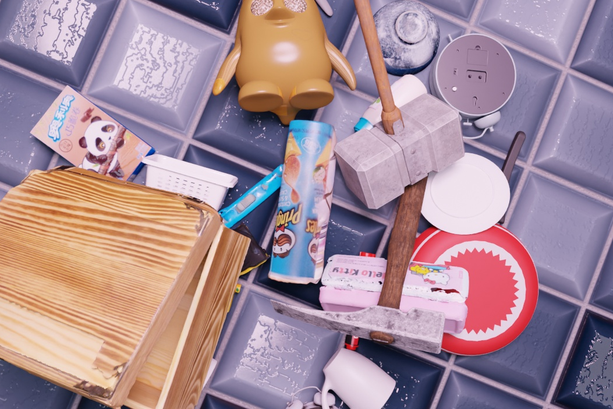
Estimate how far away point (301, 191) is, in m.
0.731
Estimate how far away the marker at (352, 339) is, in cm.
80.2
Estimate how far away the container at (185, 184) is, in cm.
76.3
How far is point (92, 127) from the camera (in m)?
0.757
